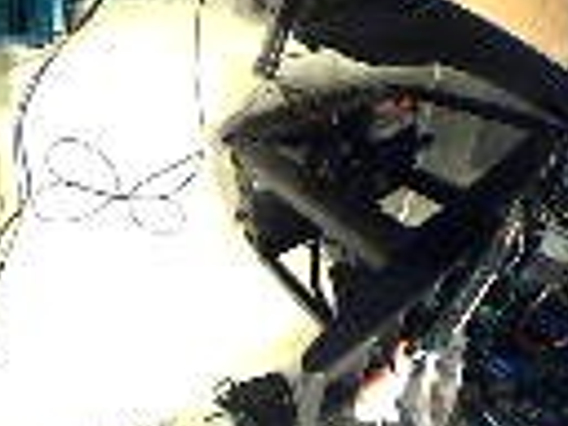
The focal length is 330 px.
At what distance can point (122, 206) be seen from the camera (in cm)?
108.6

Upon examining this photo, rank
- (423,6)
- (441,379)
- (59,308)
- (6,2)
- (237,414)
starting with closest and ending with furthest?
(6,2) → (423,6) → (441,379) → (59,308) → (237,414)

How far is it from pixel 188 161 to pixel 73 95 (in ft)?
1.495

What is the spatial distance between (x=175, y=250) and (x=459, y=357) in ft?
3.459

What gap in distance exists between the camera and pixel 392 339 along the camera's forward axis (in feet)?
1.645

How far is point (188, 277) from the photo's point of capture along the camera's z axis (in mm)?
1398

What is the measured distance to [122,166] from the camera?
3.274 feet

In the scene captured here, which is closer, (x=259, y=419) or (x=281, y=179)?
(x=281, y=179)

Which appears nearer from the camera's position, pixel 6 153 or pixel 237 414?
pixel 6 153

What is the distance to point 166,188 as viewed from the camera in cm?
113.1

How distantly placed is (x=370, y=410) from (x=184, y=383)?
4.959 feet

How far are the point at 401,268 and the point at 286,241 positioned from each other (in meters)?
0.690

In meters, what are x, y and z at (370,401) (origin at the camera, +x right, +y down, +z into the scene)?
(0.144, 0.305, 0.509)

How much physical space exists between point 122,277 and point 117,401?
2.777 ft

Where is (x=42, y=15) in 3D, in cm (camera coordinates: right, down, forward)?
(-15.9, -12.6, 15.7)

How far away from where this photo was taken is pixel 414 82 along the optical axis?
1630 millimetres

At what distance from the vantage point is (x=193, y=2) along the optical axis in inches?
34.77

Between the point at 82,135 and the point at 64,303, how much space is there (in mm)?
697

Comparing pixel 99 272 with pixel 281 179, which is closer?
pixel 281 179

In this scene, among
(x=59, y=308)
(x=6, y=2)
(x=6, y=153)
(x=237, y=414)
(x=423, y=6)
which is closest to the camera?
(x=6, y=2)

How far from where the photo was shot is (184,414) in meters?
1.864

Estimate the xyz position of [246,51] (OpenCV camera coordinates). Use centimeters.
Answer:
(-12.1, -55.8, 105.6)

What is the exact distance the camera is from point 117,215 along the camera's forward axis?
109.3 cm
